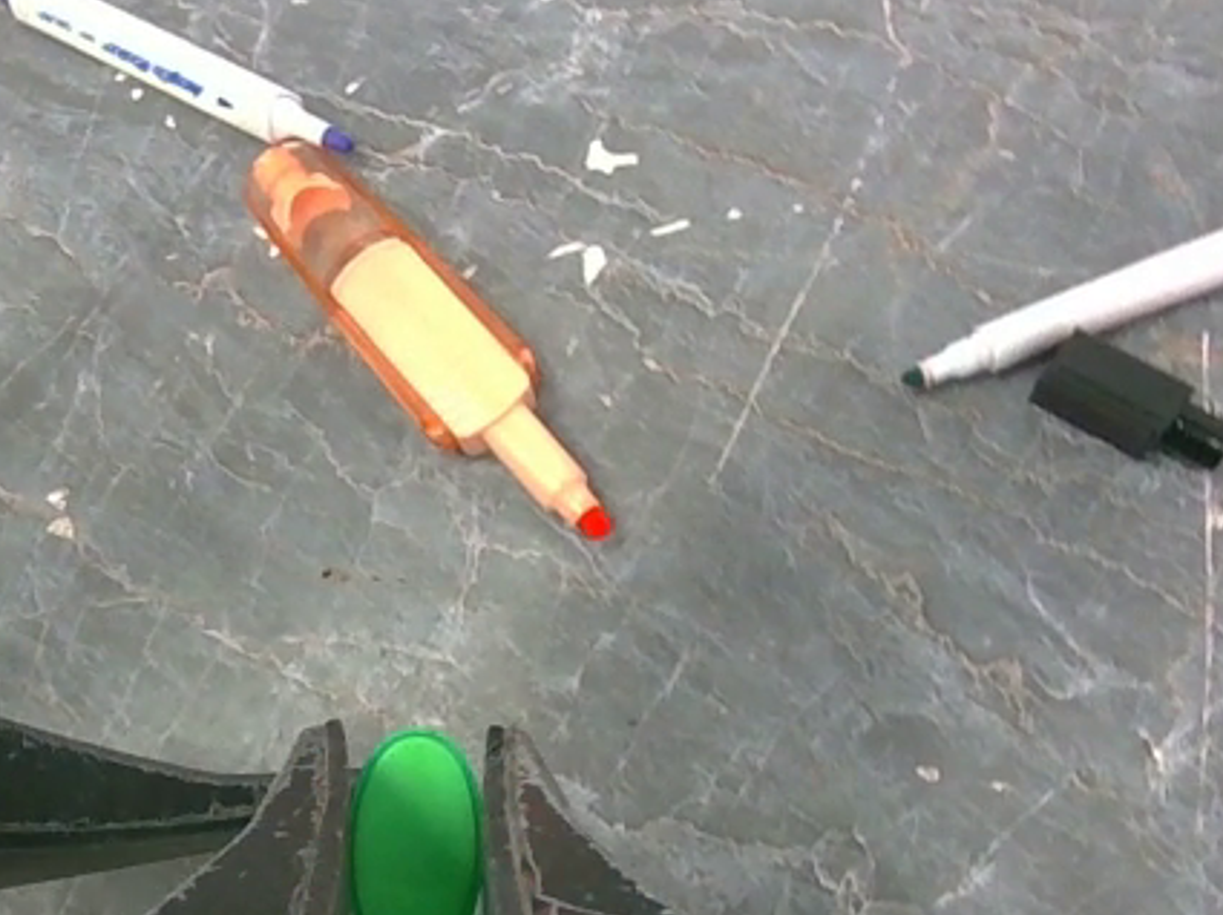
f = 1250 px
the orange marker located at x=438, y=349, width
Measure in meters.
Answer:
0.026m.
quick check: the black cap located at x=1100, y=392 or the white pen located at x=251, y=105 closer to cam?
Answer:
The black cap.
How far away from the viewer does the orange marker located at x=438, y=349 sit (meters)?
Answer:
0.251m.
